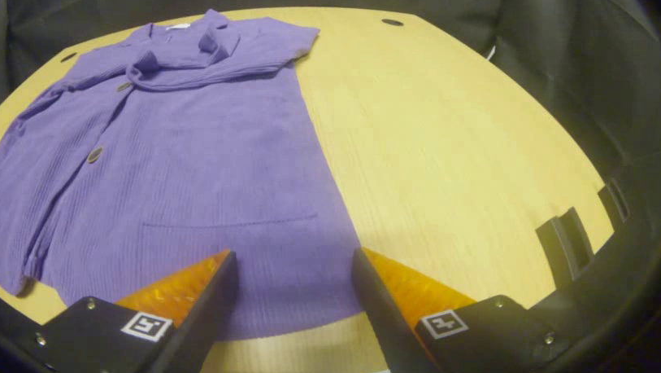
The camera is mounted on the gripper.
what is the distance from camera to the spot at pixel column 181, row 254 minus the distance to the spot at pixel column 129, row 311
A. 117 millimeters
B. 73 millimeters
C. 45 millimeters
B. 73 millimeters
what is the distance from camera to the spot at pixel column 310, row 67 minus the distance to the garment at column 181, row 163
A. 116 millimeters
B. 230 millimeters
A. 116 millimeters
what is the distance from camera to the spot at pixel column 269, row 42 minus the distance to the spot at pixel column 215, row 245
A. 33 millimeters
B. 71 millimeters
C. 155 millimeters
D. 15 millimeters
C. 155 millimeters
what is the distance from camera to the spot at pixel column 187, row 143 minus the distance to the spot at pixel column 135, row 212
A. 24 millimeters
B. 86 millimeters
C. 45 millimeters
C. 45 millimeters
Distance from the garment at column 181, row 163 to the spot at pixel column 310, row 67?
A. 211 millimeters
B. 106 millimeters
A. 211 millimeters
